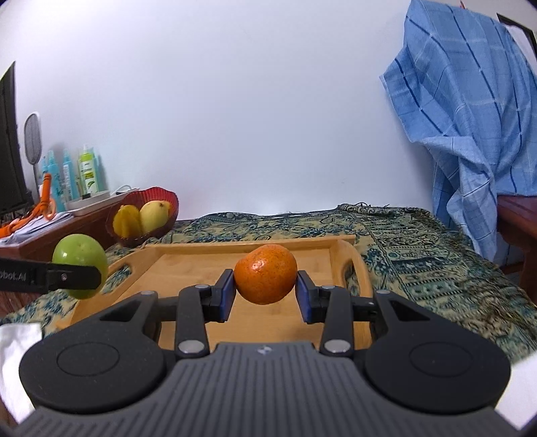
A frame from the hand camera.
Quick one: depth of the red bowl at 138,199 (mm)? 708 millimetres or so.
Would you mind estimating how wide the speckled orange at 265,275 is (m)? 0.036 metres or so.
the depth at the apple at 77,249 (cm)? About 16.6 centimetres from the camera.
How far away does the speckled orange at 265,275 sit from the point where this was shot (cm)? Roughly 12.7 centimetres.
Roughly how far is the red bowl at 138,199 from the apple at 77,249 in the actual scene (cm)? Looks like 59.5 centimetres.
